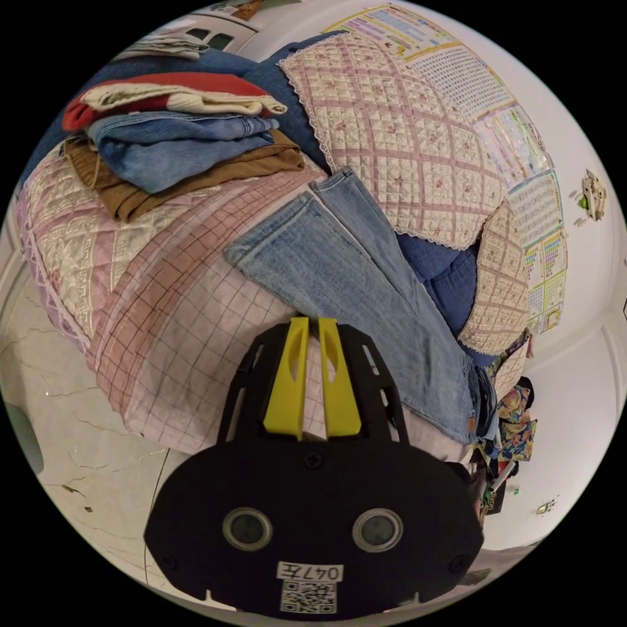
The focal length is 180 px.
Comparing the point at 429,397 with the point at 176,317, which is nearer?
the point at 176,317

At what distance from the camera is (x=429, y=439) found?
0.382 metres

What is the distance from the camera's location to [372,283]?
37.4 cm

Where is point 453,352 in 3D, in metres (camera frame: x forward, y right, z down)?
(0.757, 0.690, 0.167)

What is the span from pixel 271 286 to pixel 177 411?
0.540ft

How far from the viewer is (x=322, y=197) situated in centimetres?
37.1

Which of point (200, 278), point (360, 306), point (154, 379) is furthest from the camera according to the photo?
point (360, 306)

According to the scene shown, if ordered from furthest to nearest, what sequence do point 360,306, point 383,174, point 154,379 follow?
point 383,174
point 360,306
point 154,379

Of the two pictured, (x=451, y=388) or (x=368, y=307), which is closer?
(x=368, y=307)

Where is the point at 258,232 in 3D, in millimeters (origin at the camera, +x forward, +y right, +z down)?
(221, -75, -114)

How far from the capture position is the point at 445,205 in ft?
1.649

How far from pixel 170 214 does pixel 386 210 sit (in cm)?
61.8

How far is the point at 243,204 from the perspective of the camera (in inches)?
8.93

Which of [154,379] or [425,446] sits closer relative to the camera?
[154,379]

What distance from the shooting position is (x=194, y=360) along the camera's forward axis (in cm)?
13.8

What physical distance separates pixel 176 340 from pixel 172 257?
0.281ft

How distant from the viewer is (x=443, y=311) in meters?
0.847

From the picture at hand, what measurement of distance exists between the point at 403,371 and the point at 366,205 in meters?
0.495

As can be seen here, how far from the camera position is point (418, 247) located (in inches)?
24.56

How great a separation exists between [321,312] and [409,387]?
26.6 centimetres

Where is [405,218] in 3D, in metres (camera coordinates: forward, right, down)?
(0.547, 0.320, -0.352)

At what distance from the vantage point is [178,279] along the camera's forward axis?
0.470 ft

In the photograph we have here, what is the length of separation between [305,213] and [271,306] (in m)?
0.200
